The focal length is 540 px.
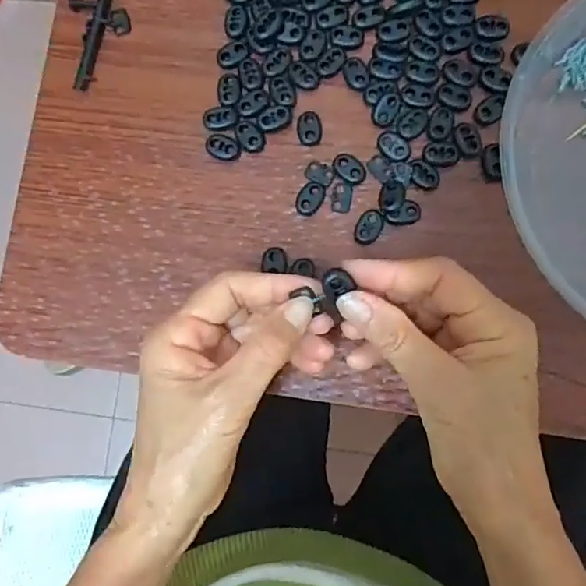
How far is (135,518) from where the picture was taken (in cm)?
23.6

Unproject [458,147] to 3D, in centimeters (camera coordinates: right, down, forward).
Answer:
(10.1, -8.9, 32.9)

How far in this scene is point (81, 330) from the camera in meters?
0.341

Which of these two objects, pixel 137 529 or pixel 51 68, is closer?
pixel 137 529

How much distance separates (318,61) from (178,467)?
0.257 meters

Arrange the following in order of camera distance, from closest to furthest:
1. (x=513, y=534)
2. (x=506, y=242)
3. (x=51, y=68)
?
(x=513, y=534) → (x=506, y=242) → (x=51, y=68)

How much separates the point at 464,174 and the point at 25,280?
0.286m

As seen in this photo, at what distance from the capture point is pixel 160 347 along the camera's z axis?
242 millimetres

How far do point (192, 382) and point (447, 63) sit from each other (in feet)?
0.822

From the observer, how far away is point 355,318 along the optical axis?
0.251m

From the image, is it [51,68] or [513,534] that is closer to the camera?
[513,534]

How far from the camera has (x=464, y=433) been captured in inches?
8.97

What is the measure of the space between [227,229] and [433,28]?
0.595 feet

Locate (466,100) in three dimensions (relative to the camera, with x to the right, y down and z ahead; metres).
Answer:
(0.107, -0.118, 0.332)

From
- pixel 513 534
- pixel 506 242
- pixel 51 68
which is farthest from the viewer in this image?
pixel 51 68

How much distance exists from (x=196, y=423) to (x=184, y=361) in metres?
0.028

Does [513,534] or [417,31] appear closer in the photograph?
[513,534]

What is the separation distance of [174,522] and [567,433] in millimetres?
226

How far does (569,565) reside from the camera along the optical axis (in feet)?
0.782

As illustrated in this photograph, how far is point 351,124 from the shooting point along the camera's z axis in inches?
13.58

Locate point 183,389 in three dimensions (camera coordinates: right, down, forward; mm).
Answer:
(-48, 43, 239)

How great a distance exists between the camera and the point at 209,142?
13.40 inches

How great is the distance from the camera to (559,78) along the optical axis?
331mm
